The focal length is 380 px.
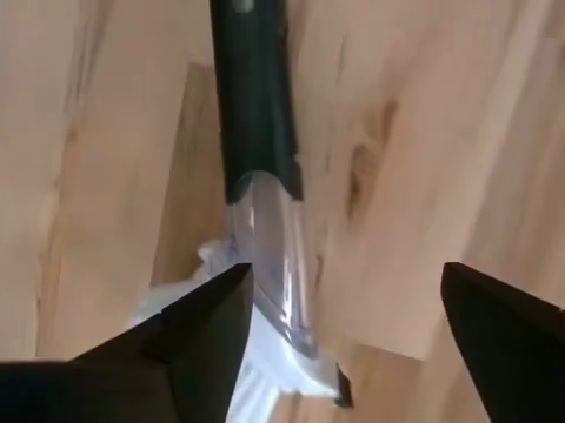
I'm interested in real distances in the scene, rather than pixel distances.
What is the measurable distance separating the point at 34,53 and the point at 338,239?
172 mm

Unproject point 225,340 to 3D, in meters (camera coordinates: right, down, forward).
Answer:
(-0.012, 0.028, 0.083)

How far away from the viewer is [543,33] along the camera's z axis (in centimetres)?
14.3

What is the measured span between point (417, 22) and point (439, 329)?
13.9cm

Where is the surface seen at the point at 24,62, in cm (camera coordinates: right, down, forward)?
(-12.6, -7.3, 19.8)

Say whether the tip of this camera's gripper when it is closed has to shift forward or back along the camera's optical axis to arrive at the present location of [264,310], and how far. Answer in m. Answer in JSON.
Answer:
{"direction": "forward", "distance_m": 0.042}

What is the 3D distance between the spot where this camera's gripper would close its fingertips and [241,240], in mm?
55

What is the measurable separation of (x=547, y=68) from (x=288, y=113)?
0.357 feet

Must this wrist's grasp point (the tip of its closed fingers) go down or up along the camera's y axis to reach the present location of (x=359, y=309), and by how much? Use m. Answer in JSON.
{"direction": "down", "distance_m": 0.029}

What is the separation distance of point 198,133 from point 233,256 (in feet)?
0.226

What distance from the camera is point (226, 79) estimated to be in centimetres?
14.2

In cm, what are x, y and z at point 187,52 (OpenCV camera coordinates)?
(-4.3, -7.3, 17.9)

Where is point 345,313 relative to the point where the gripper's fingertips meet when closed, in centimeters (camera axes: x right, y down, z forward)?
(1.1, 3.1, 7.8)

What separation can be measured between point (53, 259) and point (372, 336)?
177 millimetres

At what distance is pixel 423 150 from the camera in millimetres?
164

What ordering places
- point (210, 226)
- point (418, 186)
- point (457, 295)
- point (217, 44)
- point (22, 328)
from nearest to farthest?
point (457, 295), point (217, 44), point (418, 186), point (210, 226), point (22, 328)

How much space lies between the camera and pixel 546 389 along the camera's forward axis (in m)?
0.062

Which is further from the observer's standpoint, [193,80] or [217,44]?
[193,80]

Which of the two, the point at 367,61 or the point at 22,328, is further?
the point at 22,328

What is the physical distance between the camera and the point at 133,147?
0.642ft

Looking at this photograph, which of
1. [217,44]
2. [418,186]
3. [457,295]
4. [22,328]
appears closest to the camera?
[457,295]

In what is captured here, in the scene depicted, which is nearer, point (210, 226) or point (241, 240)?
point (241, 240)

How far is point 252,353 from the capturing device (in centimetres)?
15.5

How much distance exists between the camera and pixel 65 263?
0.220 meters

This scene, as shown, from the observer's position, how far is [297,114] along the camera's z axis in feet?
0.566

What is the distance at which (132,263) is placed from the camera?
208 millimetres

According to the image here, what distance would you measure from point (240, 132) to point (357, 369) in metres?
0.130
